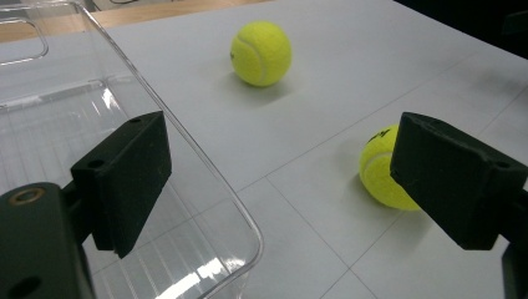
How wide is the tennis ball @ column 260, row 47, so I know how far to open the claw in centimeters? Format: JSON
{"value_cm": 6.1}
